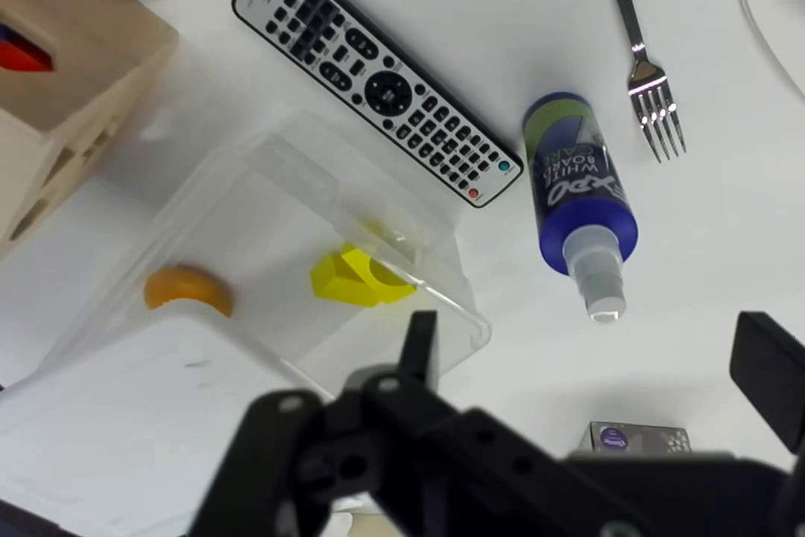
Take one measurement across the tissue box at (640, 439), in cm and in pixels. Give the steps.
Physical span ≈ 12.0 cm
Opposite edges: (584, 436), (688, 443)
Span in the image = √((688 - 584)² + (443 - 436)²) = 104 px
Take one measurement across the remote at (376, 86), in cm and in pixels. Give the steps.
Physical span ≈ 5.0 cm
Opposite edges: (356, 112), (404, 53)
Span in the image = √((404 - 356)² + (112 - 53)²) = 76 px
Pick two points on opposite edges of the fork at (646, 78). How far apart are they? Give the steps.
Physical span ≈ 2.4 cm
Opposite edges: (628, 85), (664, 73)
Span in the image = √((664 - 628)² + (85 - 73)²) = 38 px
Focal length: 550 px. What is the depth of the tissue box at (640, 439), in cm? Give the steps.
Distance = focal length · physical span / span in the image = 550 · 12.0 / 104 = 63.5 cm
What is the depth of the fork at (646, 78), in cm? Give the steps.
Distance = focal length · physical span / span in the image = 550 · 2.4 / 38 = 34.7 cm
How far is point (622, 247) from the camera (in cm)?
27.6
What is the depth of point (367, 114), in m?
0.36
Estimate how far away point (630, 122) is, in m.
0.39
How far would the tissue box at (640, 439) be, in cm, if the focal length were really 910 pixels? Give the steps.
Distance = focal length · physical span / span in the image = 910 · 12.0 / 104 = 105.0 cm
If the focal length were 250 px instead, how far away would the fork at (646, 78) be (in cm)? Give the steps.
Distance = focal length · physical span / span in the image = 250 · 2.4 / 38 = 15.8 cm
